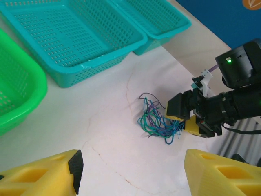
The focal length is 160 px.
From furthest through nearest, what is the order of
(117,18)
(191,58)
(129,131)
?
(191,58)
(117,18)
(129,131)

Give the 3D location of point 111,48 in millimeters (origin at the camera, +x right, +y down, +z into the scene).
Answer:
(-57, -146, 478)

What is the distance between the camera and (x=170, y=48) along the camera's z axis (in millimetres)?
672

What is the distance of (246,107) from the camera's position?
268 mm

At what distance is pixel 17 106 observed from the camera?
0.297 meters

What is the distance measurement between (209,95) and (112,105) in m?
0.224

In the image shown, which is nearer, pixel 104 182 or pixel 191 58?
pixel 104 182

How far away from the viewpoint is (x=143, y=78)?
477 mm

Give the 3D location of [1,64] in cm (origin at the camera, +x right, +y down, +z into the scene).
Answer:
(-23.5, -6.2, 28.9)

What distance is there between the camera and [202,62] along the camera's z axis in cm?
61.3

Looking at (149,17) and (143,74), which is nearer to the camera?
(143,74)

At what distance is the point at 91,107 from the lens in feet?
1.186

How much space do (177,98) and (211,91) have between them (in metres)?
0.095

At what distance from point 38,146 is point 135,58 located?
36.1 cm

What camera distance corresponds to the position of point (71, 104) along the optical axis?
34.6 cm

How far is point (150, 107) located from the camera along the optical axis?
0.419 meters

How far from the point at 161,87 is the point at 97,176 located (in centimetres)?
30.1
